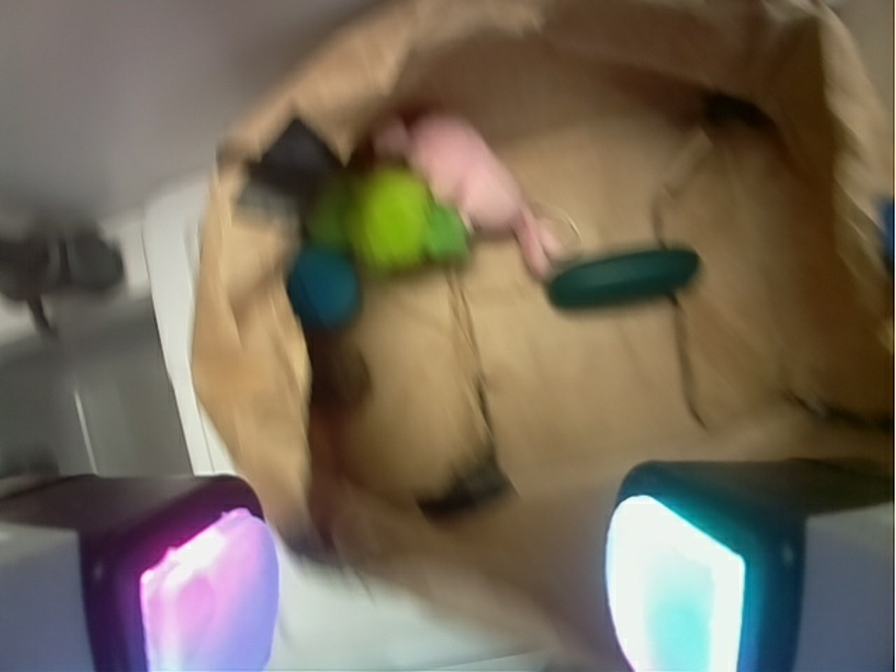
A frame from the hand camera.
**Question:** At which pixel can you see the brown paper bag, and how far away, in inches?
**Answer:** <784, 210>, 8.5 in

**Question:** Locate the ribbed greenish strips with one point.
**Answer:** Not in frame

